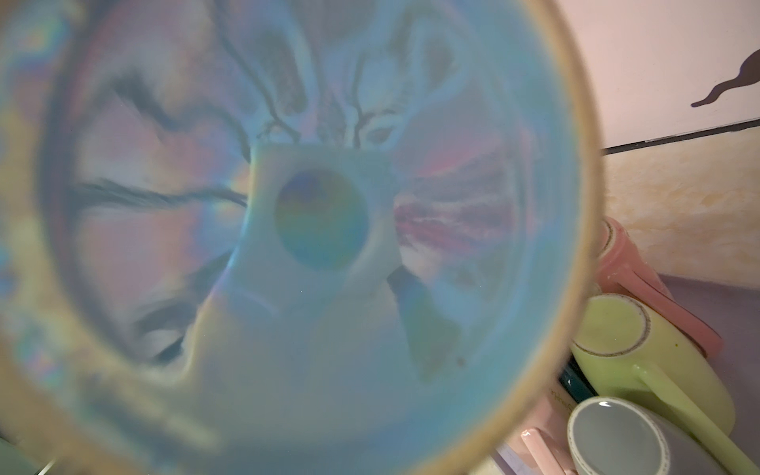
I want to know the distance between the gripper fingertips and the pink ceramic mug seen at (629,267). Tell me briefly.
Estimated at 280 mm.
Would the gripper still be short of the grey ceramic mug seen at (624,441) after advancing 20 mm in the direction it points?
yes
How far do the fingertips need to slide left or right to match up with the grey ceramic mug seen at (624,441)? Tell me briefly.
It comes to 165 mm right.
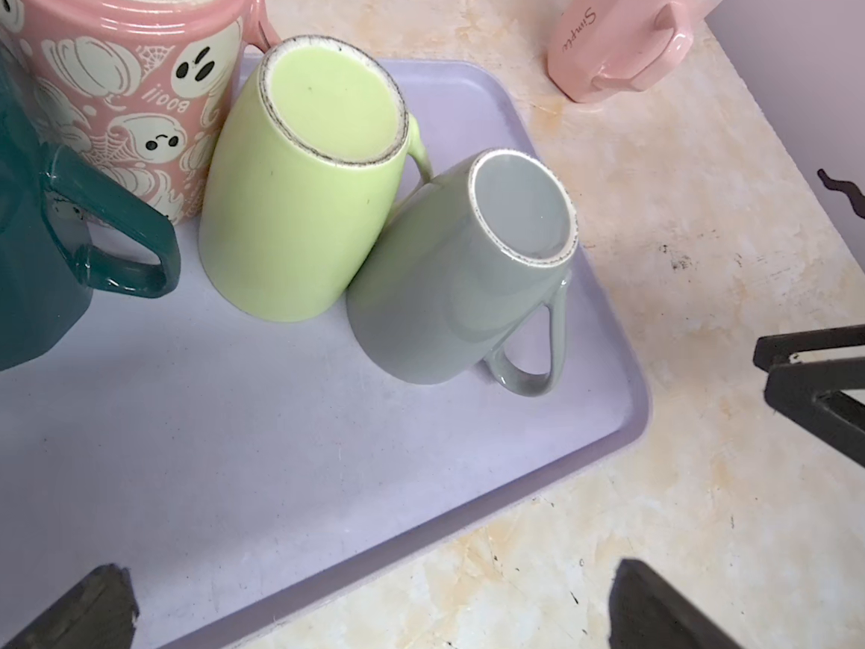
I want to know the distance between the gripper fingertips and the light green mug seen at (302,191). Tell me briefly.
Estimated at 122 mm.
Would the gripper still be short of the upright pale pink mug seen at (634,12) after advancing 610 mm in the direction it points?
no
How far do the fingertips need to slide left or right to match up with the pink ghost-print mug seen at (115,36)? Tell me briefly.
It comes to 74 mm left.
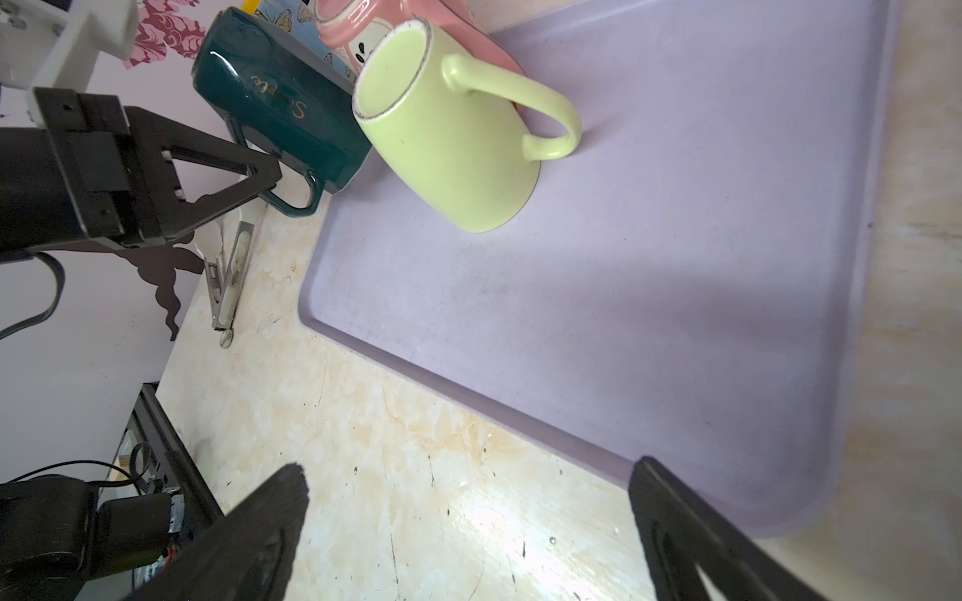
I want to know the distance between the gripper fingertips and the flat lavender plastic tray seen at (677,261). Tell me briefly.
Estimated at 144 mm.
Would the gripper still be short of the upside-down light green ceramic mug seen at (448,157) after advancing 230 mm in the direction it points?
no
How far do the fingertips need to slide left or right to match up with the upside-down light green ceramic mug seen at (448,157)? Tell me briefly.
It comes to 13 mm left.
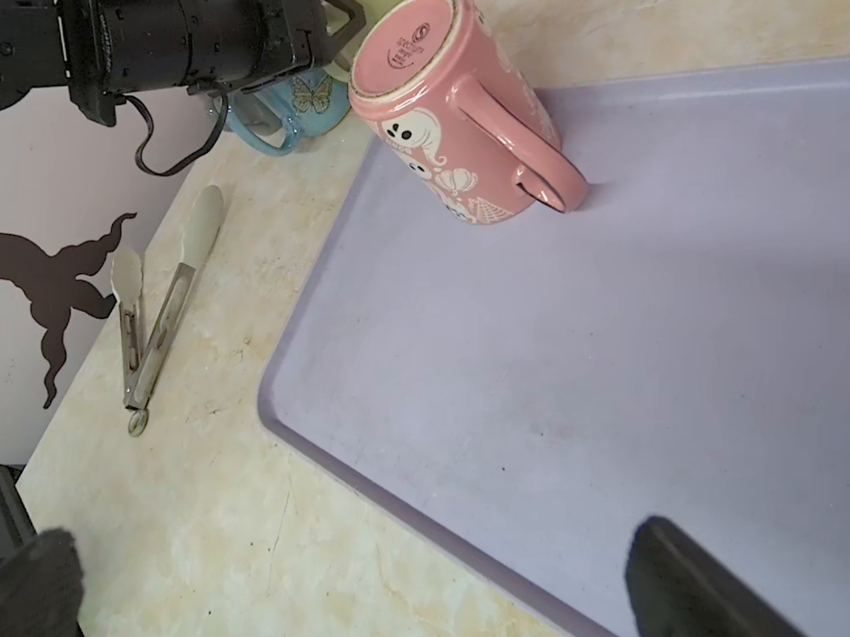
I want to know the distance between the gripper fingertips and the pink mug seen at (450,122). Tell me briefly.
Estimated at 246 mm.
